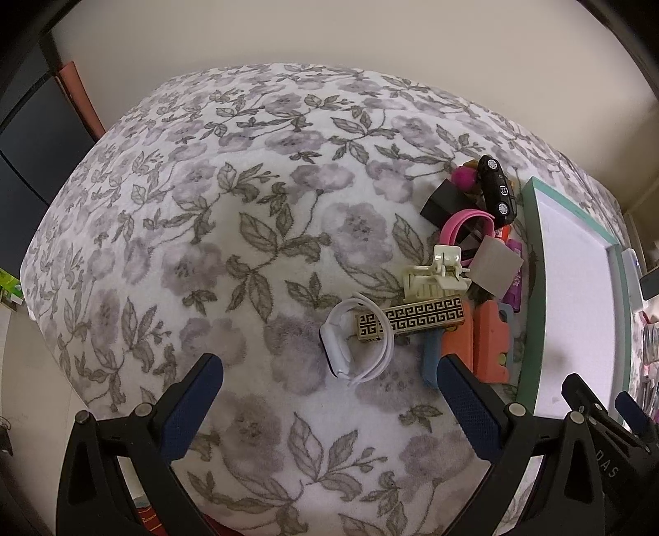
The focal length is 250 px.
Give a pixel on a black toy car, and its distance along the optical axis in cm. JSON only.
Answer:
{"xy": [496, 188], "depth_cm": 18.6}

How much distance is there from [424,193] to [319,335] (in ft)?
0.61

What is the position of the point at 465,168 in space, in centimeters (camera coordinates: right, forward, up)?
(14.6, 22.1, 12.2)

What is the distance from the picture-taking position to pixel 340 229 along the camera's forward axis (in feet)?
0.76

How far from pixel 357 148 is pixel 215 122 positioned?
0.784ft

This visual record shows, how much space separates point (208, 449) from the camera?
0.16 m

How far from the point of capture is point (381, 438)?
165mm

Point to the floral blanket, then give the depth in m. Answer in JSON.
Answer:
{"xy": [206, 206], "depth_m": 0.247}

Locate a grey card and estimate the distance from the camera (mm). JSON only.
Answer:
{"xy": [496, 268], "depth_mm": 180}

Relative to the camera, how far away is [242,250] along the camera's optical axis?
22.6cm

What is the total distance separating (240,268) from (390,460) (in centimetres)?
20.8

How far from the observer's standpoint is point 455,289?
0.16 m

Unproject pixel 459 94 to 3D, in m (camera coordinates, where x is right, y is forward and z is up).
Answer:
(0.258, 0.344, 0.370)

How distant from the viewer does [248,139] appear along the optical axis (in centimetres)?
29.1

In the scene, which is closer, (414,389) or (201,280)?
(414,389)

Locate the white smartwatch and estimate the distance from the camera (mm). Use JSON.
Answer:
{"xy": [350, 342], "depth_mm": 196}

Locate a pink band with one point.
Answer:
(457,227)

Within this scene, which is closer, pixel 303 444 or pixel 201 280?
pixel 303 444

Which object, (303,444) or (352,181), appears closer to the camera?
(303,444)

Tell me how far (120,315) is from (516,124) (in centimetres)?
70.6

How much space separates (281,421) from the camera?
0.17 meters

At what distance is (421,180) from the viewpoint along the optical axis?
0.26 m

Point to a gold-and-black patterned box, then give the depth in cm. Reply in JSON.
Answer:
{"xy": [412, 322], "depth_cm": 17.5}
